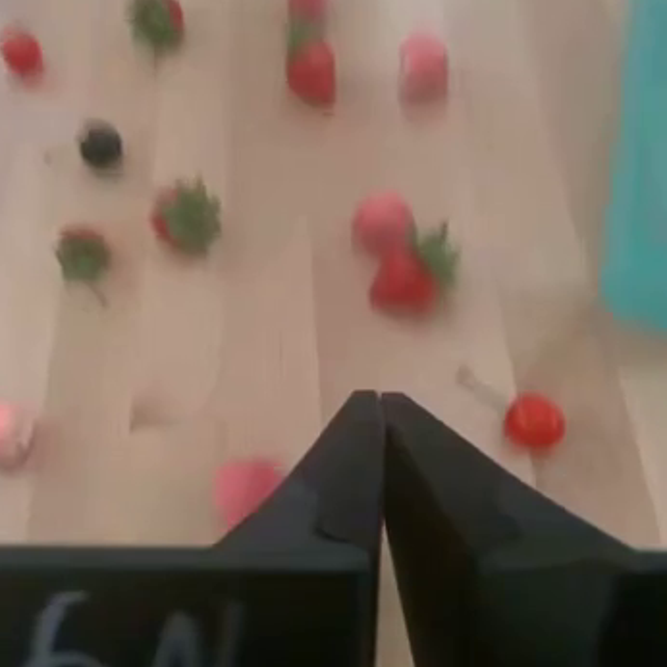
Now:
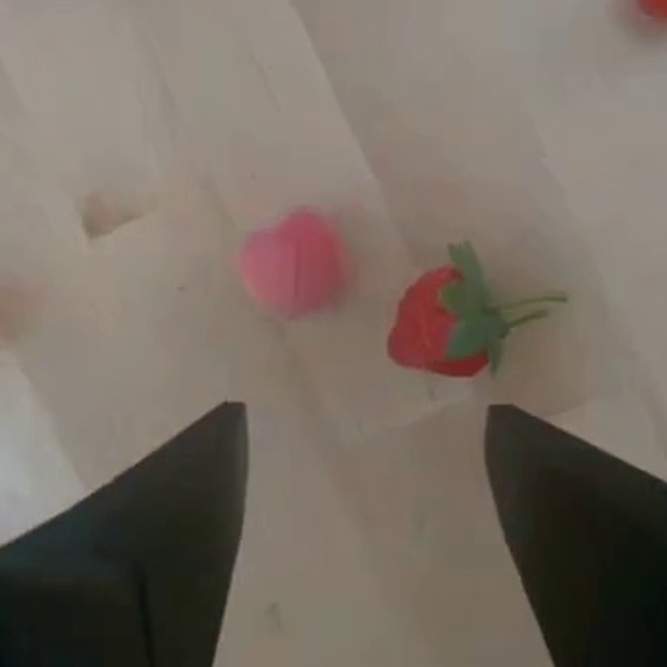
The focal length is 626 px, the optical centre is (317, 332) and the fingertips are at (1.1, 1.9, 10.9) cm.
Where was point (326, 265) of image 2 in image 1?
[267, 495]
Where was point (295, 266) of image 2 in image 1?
[248, 487]
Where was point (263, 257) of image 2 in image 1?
[232, 474]
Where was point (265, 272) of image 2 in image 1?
[228, 484]
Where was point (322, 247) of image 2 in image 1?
[270, 483]
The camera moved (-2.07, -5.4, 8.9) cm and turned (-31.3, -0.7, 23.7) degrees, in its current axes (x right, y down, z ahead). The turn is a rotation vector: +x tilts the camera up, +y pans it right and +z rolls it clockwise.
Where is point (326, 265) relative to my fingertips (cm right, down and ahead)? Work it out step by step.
Match in image 1: (267, 495)
Lens distortion: small
Without the rotation = (267, 495) rotated by (31.3, 0.7, -23.7) degrees = (273, 159)
Parallax in y = 159 - 265 = -106 px
Pixels from centre = 159 - 332 = -173 px
Depth = (focal length * move down - pixels from centre * move ahead) / parallax = (626 * (-5.4) - (-173) * 8.9) / (-106) = (-3380.4 - (-1539.7)) / (-106) = -1840.7 / (-106) = 17.4 cm
Right of the camera = (x - centre x) * depth / focal length = (326 - 317) * 17.4 / 626 = 0.3 cm
Down from the camera = (y - centre y) * depth / focal length = (265 - 332) * 17.4 / 626 = -1.9 cm
Offset = (right, down, depth) - fingertips = (0.3, -1.9, 17.4) - (1.1, 1.9, 10.9) = (-0.8, -3.8, 6.5) cm
Between the fingers? no
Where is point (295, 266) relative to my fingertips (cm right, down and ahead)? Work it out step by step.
Match in image 1: (248, 487)
Lens distortion: small
Without the rotation = (248, 487) rotated by (31.3, 0.7, -23.7) degrees = (252, 160)
Parallax in y = 160 - 266 = -106 px
Pixels from centre = 160 - 332 = -172 px
Depth = (focal length * move down - pixels from centre * move ahead) / parallax = (626 * (-5.4) - (-172) * 8.9) / (-106) = (-3380.4 - (-1530.8)) / (-106) = -1849.6 / (-106) = 17.4 cm
Right of the camera = (x - centre x) * depth / focal length = (295 - 317) * 17.4 / 626 = -0.6 cm
Down from the camera = (y - centre y) * depth / focal length = (266 - 332) * 17.4 / 626 = -1.8 cm
Offset = (right, down, depth) - fingertips = (-0.6, -1.8, 17.4) - (1.1, 1.9, 10.9) = (-1.7, -3.7, 6.5) cm
Between the fingers? no
